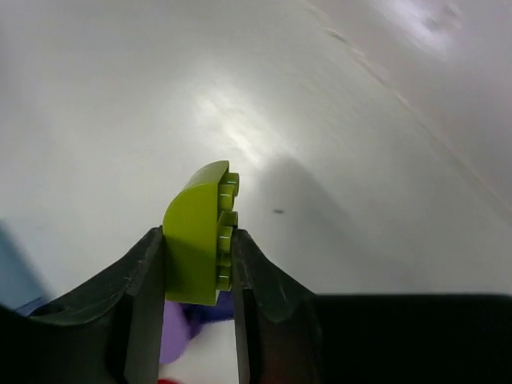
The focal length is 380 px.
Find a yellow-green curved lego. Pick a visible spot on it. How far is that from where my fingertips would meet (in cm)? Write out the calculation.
Where the fingertips would meet: pixel (199, 239), depth: about 14.9 cm
Yellow-green curved lego: pixel (200, 220), depth: about 13.1 cm
Forward = object depth - fingertip depth = 13.1 - 14.9 = -1.8 cm
Right of the fingertips: about 0.1 cm
Down from the fingertips: about -0.9 cm
Total distance = sqrt(forward^2 + right^2 + down^2) = sqrt((-1.8)^2 + 0.1^2 + (-0.9)^2) = 2.0 cm
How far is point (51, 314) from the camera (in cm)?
6.9
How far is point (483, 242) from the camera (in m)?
0.196
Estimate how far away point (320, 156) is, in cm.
21.6
